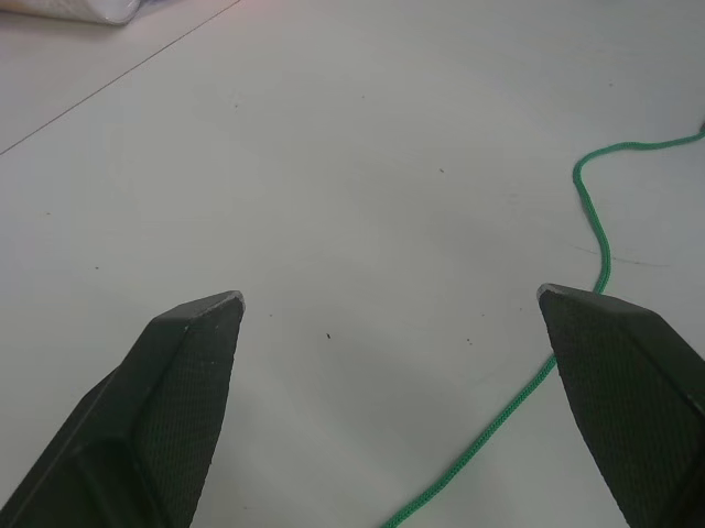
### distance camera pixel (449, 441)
Approximately 14.5 cm.

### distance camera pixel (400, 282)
Approximately 17.9 cm.

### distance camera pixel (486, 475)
Approximately 13.7 cm.

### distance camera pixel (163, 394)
Approximately 6.2 cm.

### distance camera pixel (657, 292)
Approximately 17.6 cm.

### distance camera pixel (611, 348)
Approximately 7.4 cm.

